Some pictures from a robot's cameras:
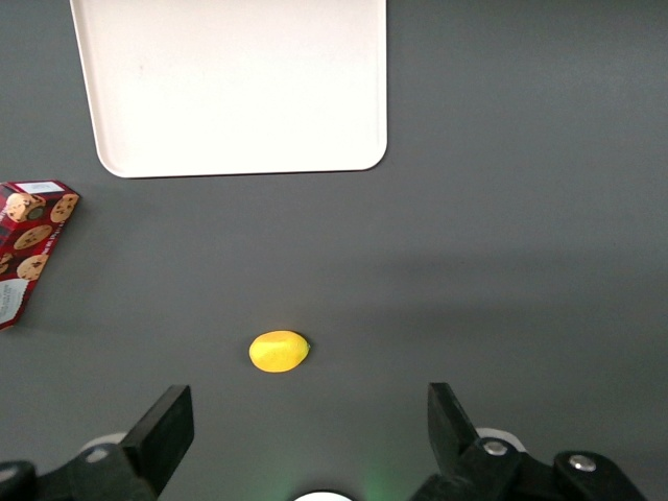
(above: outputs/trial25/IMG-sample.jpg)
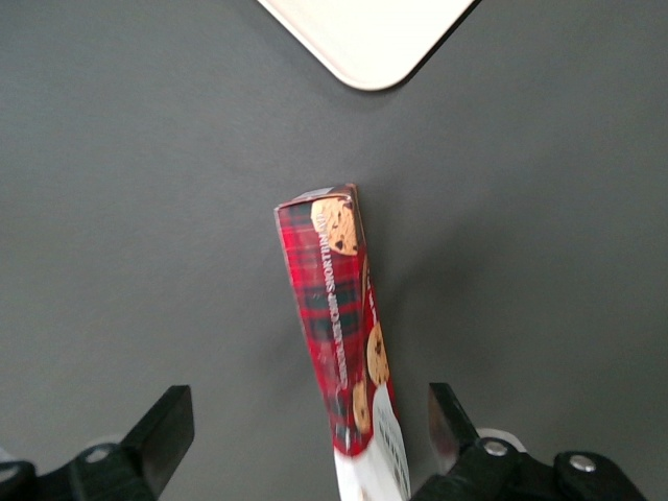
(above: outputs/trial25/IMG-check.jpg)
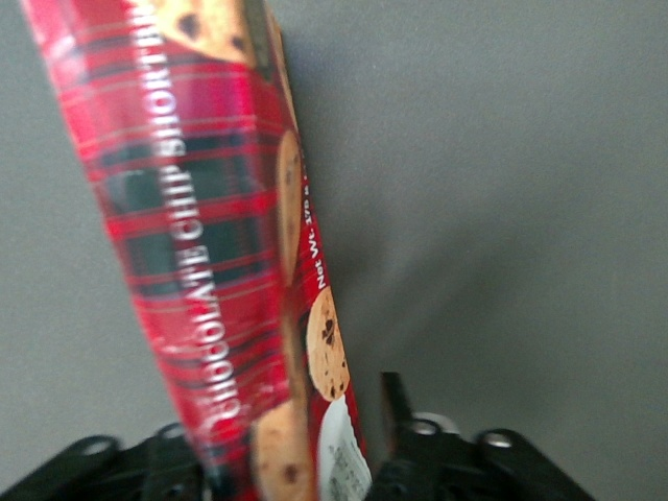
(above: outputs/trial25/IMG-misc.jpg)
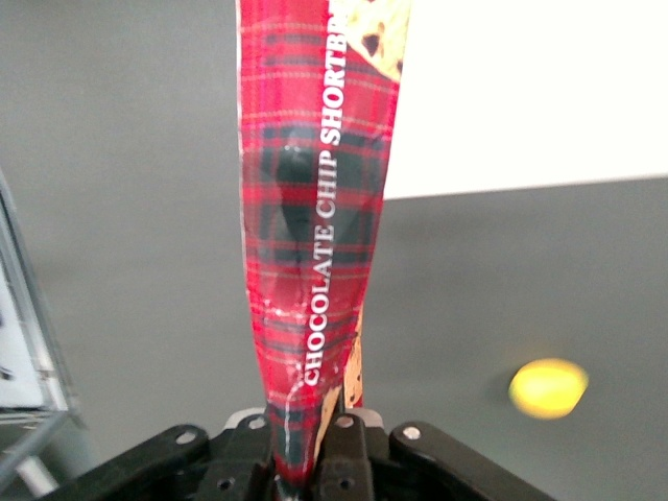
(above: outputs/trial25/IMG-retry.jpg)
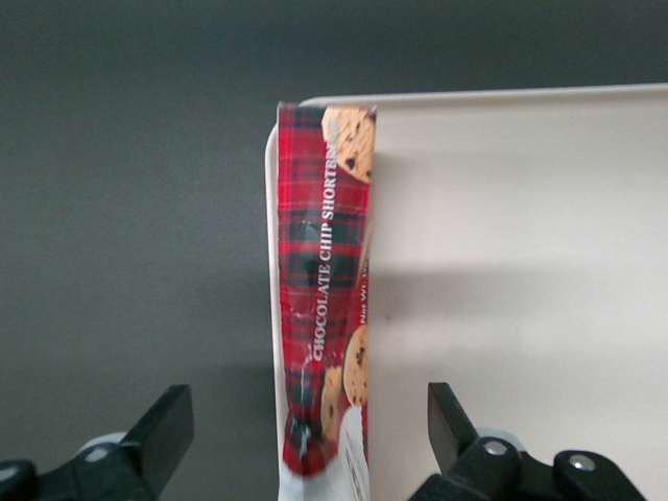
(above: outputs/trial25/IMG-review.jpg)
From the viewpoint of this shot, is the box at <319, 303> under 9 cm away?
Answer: no
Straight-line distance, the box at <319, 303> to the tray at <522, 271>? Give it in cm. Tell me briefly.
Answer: Estimated: 14 cm.
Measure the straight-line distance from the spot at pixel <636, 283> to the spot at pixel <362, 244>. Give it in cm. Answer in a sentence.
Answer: It comes to 19 cm.
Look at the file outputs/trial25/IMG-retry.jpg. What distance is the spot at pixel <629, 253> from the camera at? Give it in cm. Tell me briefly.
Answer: Somewhere near 46 cm.
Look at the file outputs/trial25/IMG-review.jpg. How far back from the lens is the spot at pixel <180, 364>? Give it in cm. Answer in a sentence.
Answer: It's about 26 cm away.
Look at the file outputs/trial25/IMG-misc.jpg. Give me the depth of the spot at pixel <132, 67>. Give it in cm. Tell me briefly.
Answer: Around 7 cm.
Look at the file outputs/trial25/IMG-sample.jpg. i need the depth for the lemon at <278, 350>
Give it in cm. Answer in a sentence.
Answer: Its depth is about 56 cm.
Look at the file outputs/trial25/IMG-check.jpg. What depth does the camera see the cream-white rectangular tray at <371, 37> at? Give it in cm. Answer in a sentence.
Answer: It's roughly 27 cm from the lens.
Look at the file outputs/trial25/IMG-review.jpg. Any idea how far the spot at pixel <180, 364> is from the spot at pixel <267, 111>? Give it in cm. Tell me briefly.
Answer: Roughly 17 cm in a straight line.
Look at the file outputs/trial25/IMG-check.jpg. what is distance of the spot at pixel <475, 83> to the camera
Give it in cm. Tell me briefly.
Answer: Looks like 28 cm.
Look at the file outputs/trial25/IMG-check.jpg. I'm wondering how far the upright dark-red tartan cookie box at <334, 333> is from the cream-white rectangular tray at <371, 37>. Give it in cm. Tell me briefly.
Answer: Straight line: 20 cm.
